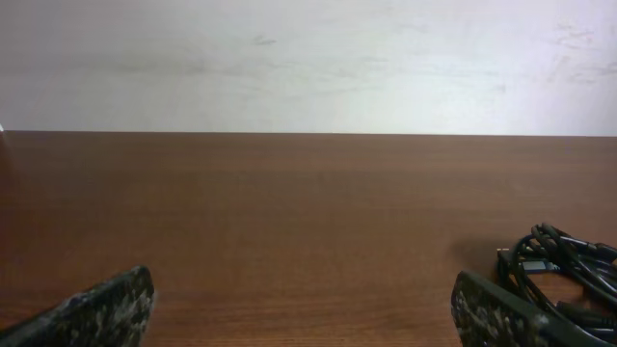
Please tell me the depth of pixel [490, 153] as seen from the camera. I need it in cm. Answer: About 57.0 cm.
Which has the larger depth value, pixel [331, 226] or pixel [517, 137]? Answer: Pixel [517, 137] is farther.
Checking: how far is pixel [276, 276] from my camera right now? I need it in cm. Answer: Its depth is about 31.3 cm.
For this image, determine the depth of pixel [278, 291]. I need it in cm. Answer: It's 29.7 cm away.
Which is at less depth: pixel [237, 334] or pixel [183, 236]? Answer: Looks like pixel [237, 334].
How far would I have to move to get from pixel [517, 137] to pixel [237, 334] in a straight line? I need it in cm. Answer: I get 65.5 cm.
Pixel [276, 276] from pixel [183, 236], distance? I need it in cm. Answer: About 12.4 cm.
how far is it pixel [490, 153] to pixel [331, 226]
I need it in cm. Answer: Best guess: 37.2 cm.
